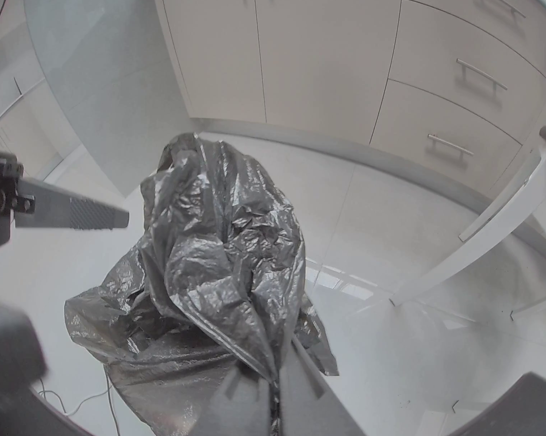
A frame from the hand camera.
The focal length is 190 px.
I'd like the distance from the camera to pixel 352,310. About 364 millimeters.
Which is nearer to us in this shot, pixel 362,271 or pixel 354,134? Pixel 362,271.
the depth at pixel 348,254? About 449 millimeters.
